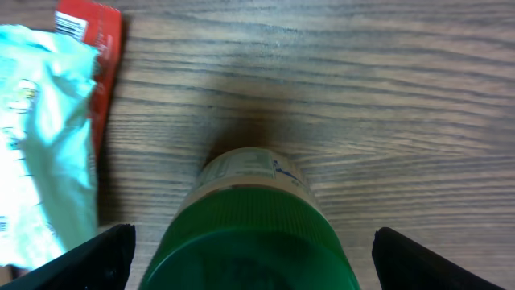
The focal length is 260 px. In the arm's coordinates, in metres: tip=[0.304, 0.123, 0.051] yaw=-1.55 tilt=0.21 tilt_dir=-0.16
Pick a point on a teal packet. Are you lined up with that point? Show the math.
Teal packet: at (47, 61)
Going straight down, the gripper lands at: (251, 181)
Error right in the image ≈ -0.081 m
Error up in the image ≈ 0.064 m
Image right, in the arm's axes = (cos(yaw), sin(yaw)) = (cos(-1.55), sin(-1.55)) = (0.021, -1.000)
Image up, in the arm's axes = (-sin(yaw), cos(yaw)) = (1.000, 0.021)
Move = error right · image right + error up · image up = -0.081 · (0.021, -1.000) + 0.064 · (1.000, 0.021) = (0.062, 0.082) m
Goal = tip + move = (0.304, 0.123) + (0.062, 0.082) = (0.366, 0.205) m
Distance to move = √(0.062² + 0.082²) = 0.103 m
Lined up (within 0.02 m)? 0.103 ≥ 0.02, so no
